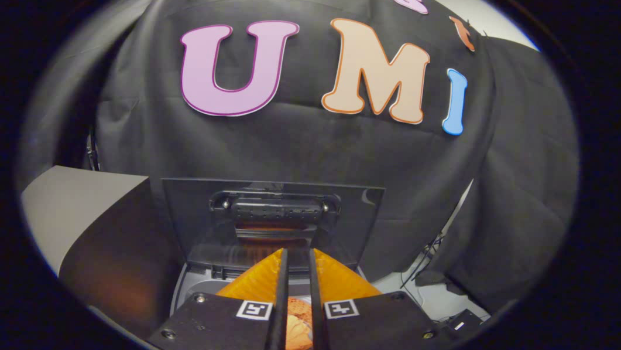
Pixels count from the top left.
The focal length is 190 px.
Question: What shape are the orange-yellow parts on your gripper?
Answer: They look roughly triangular.

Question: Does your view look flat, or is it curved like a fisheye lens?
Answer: Curved, like a fisheye lens

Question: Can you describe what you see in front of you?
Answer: I see my gripper with orange-yellow parts and black-and-white markers in front of a dark, glossy panel, with large colourful letters on black fabric behind it.

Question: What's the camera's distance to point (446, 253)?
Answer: 960 mm

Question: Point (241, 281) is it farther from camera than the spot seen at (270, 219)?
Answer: No

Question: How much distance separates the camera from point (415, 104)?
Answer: 467 mm

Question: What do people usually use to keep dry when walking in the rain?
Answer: An umbrella or raincoat

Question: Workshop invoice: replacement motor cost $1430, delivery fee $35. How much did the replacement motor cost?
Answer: $1430

